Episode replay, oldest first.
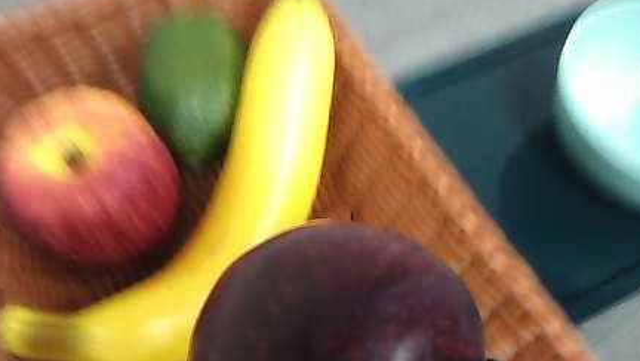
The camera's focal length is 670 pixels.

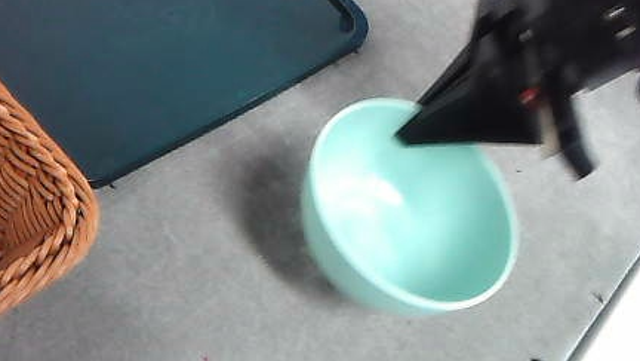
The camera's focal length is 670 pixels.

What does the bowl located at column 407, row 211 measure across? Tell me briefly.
12.0 centimetres or so.
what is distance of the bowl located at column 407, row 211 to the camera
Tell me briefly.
41.5 centimetres.
